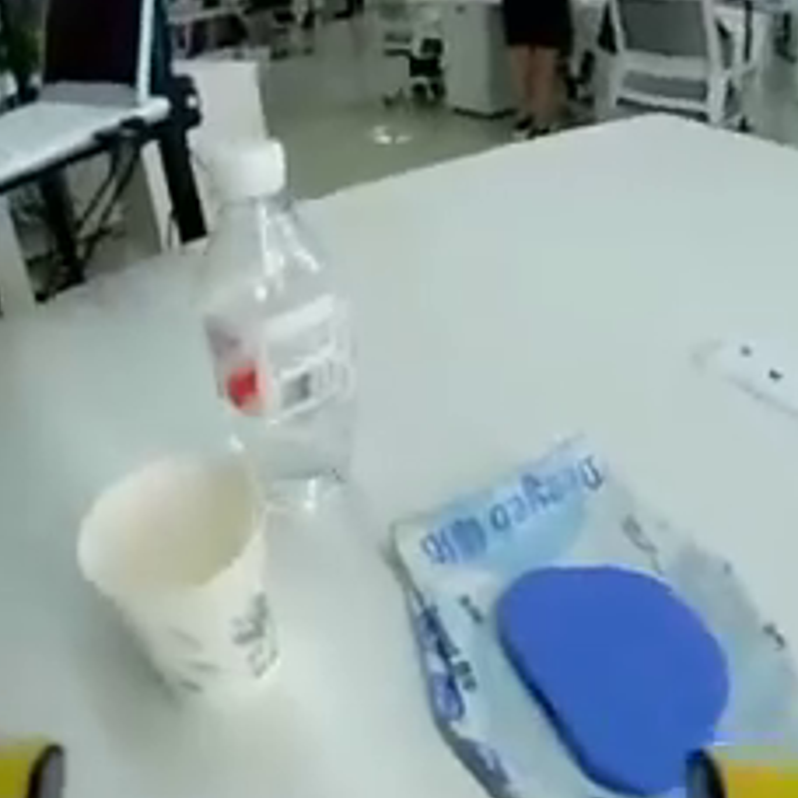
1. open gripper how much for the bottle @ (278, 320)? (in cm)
6.2 centimeters or so.
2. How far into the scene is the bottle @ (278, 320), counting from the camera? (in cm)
About 29.6 centimeters.
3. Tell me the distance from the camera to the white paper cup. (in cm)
Maybe 28.0 centimeters.
